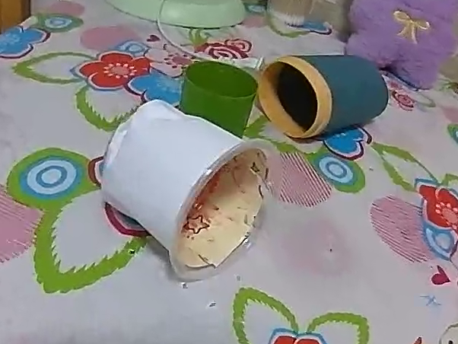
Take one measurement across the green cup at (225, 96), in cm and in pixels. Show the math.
True size ≈ 4.8 cm
Opposite edges: (184, 80), (251, 107)
Size in pixels = sqrt((251 - 184)^2 + (107 - 80)^2) = 72 px
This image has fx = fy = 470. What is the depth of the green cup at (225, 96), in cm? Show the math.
Depth = focal length * true size / size in pixels = 470 * 4.8 / 72 = 31.3 cm
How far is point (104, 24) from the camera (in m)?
0.453
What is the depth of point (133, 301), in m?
0.228
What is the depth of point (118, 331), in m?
0.216
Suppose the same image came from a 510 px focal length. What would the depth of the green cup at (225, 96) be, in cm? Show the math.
Depth = focal length * true size / size in pixels = 510 * 4.8 / 72 = 34.0 cm
